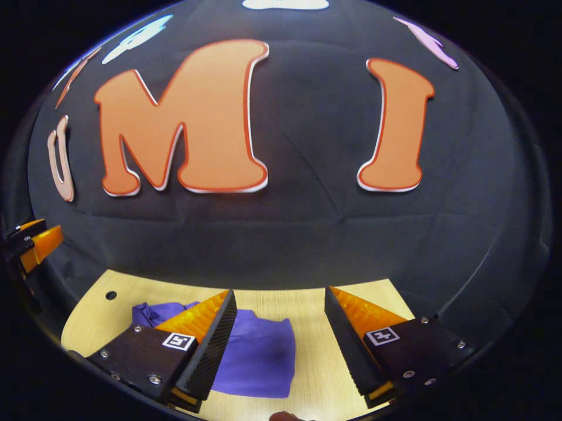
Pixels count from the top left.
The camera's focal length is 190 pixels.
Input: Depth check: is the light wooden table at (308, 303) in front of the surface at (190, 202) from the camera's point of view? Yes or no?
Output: No.
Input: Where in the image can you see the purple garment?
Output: (258, 354)
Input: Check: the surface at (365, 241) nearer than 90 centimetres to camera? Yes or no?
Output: Yes.
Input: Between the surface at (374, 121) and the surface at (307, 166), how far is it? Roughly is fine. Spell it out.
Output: Fifteen centimetres.
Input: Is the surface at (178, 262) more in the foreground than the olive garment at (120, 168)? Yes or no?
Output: Olive garment not visible.
